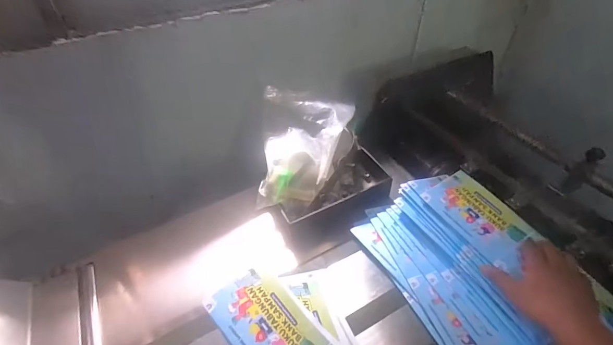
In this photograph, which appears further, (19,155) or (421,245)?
(19,155)

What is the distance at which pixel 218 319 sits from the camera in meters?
0.43

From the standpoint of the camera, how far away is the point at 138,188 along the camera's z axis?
842 millimetres

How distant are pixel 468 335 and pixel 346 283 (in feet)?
0.62

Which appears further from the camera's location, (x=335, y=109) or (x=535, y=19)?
(x=535, y=19)

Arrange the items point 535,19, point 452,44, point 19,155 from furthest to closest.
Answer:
point 535,19
point 452,44
point 19,155

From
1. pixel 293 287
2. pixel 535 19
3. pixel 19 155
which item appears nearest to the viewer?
pixel 293 287

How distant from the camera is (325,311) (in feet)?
1.66

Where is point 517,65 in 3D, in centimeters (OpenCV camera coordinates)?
(72.7, -36.9, 114.1)

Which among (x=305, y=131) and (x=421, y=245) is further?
(x=305, y=131)

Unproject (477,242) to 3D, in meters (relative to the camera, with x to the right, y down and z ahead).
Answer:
(0.272, 0.111, 0.527)

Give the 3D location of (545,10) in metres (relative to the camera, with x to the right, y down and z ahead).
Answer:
(0.718, -0.488, 0.996)

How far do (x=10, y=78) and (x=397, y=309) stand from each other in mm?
767

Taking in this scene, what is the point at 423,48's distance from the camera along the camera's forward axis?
2.977ft

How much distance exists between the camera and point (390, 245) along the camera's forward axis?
0.58 m

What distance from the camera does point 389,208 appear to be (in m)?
0.63

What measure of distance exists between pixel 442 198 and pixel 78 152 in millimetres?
758

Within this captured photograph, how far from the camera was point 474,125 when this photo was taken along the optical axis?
2.236ft

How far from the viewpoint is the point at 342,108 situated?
69.8cm

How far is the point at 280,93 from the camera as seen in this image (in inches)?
27.20

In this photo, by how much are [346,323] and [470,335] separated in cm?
17.7

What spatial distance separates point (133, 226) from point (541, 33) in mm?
1338

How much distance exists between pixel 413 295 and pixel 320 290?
146 millimetres
